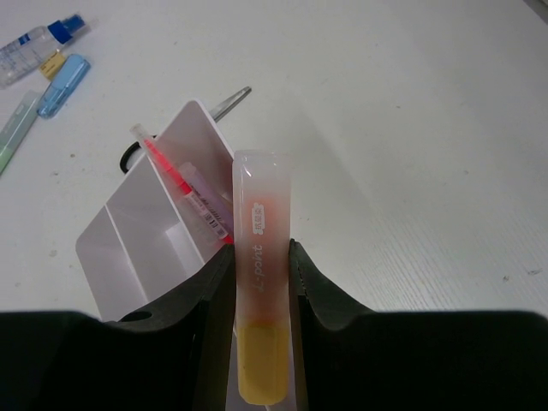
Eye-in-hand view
Guess how far the spot at pixel x=173, y=229 is from the lens. The spot at pixel x=173, y=229 is at a depth of 31.9 cm.
Depth to the orange marker at x=261, y=258, please. Seen from the camera, the orange marker at x=261, y=258 lies at a depth of 14.0 cm.
How far is the spot at pixel x=134, y=319 away from the orange marker at x=261, y=258? Measured in 3D, the distance from the spot at pixel x=134, y=319 to the orange marker at x=261, y=258 is 7.4 cm.
How far off is the spot at pixel x=277, y=185 from whoever took this picture? The camera is separated from the spot at pixel x=277, y=185 by 13.7 cm.
Depth of the spot at pixel x=134, y=319 from the viewer? The camera is separated from the spot at pixel x=134, y=319 by 6.9 cm.
Let me know the depth of the spot at pixel x=146, y=293. In this image, the depth of the spot at pixel x=146, y=293 is roughly 21.8 cm.
Distance between the spot at pixel x=146, y=293 and the spot at pixel x=13, y=232 please From the spot at pixel x=146, y=293 to the spot at pixel x=13, y=232 it is 24.3 cm.
